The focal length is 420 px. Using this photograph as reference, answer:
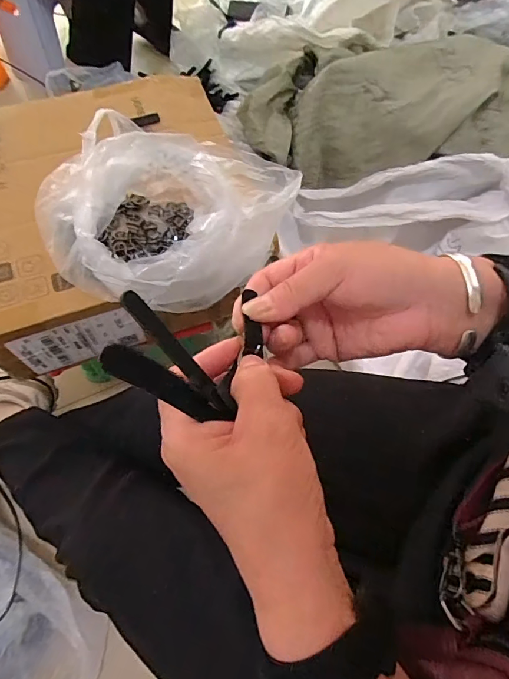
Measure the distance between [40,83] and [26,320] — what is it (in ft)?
3.475

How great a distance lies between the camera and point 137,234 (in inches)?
20.66

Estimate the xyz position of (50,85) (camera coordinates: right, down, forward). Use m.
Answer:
(-0.543, -0.677, 1.108)

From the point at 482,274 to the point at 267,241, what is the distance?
254mm

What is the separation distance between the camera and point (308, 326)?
28.0 cm

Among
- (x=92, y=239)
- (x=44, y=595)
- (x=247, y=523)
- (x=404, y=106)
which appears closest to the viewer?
(x=247, y=523)

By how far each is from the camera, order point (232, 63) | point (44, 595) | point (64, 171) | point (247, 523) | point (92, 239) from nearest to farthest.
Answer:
point (247, 523) → point (92, 239) → point (64, 171) → point (44, 595) → point (232, 63)

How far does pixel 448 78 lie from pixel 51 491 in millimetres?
914

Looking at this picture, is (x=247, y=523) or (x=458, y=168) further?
(x=458, y=168)

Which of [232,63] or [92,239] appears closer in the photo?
[92,239]

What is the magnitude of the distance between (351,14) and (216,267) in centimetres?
79.6

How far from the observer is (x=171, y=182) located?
1.794 feet

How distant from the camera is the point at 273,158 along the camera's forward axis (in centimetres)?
81.5

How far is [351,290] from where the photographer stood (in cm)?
23.7

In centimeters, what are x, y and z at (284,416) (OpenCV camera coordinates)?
(1.4, 3.6, 19.8)

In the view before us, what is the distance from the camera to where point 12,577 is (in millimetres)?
577

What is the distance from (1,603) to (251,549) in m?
0.552

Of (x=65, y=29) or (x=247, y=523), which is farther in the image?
(x=65, y=29)

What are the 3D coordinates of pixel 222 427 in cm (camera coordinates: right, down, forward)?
(-1.6, 4.2, 20.5)

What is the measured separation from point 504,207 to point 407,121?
0.250 meters

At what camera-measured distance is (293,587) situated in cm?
17.7

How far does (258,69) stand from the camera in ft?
3.283

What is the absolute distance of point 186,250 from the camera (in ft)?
1.465
